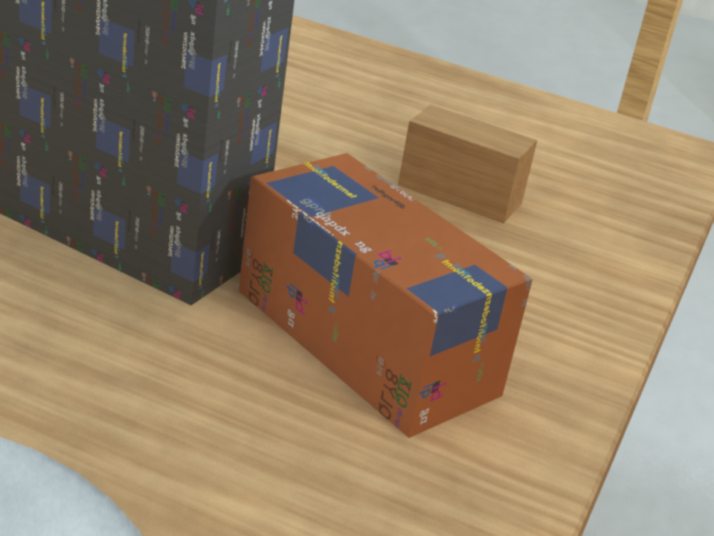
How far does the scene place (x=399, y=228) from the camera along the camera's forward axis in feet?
1.870

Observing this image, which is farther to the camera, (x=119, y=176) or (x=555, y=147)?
(x=555, y=147)

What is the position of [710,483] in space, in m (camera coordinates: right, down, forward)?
(0.476, 0.290, 1.631)

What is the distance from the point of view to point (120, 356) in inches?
22.46

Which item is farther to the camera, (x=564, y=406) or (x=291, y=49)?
(x=291, y=49)

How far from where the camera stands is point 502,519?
513 millimetres

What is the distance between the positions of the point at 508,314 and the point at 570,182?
0.266 m

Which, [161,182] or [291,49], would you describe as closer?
[161,182]

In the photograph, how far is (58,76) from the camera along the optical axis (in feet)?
1.956

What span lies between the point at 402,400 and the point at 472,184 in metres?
0.223

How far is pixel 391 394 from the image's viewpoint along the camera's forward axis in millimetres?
550

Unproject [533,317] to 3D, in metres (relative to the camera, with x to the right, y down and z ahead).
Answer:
(0.095, 0.027, 0.650)

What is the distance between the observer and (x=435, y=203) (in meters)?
0.743

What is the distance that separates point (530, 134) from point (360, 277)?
341 mm

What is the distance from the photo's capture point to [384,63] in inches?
36.31

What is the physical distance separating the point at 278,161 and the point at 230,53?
21.0 centimetres

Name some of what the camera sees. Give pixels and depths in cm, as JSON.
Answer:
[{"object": "box", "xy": [381, 290], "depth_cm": 53.7}]

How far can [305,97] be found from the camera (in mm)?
848
